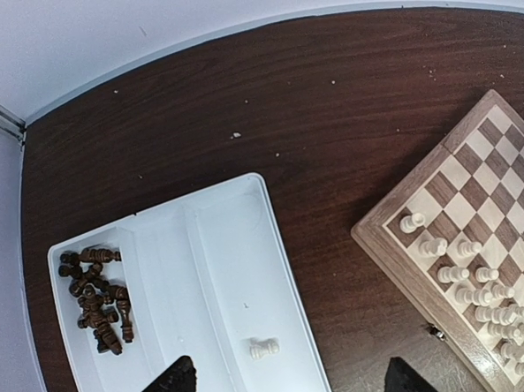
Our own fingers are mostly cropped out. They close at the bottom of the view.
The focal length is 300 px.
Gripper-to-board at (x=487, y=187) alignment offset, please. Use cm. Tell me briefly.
22.0cm right and 0.5cm up.
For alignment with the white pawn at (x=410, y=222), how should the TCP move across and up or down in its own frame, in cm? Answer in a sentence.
The gripper should go 11.1cm right and 2.3cm down.
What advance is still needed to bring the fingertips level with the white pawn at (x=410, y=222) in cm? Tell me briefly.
The white pawn at (x=410, y=222): 17.7cm.
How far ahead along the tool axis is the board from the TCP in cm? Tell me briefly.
Approximately 21.2cm.
